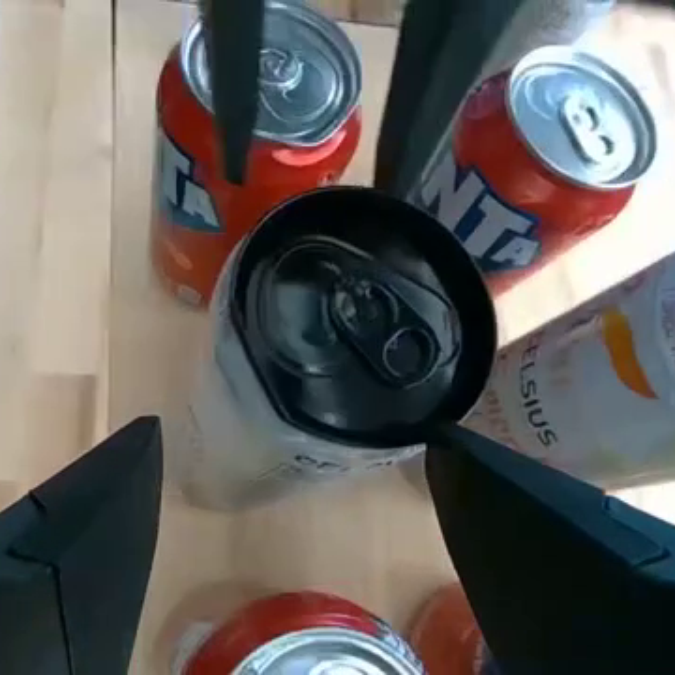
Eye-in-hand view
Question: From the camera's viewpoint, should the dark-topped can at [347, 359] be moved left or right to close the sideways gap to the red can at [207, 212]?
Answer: left

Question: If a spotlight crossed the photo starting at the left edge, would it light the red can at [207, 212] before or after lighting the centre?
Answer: before

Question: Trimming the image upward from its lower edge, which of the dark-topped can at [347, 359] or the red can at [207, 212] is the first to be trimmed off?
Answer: the dark-topped can

